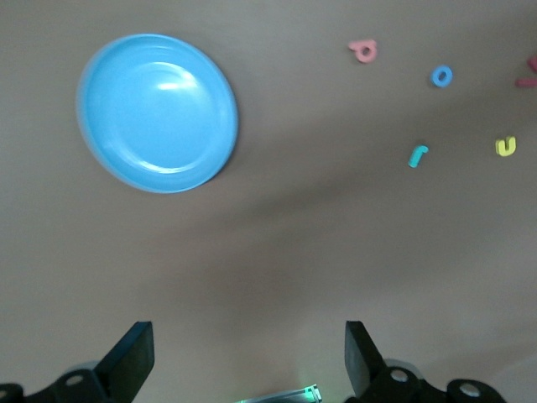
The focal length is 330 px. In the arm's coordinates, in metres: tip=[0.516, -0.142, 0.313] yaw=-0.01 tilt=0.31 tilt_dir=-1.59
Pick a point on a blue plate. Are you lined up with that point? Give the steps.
Blue plate: at (157, 108)
Where the gripper would land: (263, 161)
Error right in the picture ≈ -0.138 m
Error up in the picture ≈ 0.076 m
Picture right, in the arm's axes = (cos(yaw), sin(yaw)) = (cos(-0.01), sin(-0.01)) = (1.000, -0.010)
Picture up, in the arm's axes = (-sin(yaw), cos(yaw)) = (0.010, 1.000)
Move = error right * picture right + error up * picture up = -0.138 * (1.000, -0.010) + 0.076 * (0.010, 1.000) = (-0.137, 0.077) m
New position = tip + move = (0.516, -0.142) + (-0.137, 0.077) = (0.379, -0.065) m
Length of the move = sqrt((-0.137)^2 + 0.077^2) = 0.157 m
Lined up (within 0.02 m)? 0.157 >= 0.02, so no
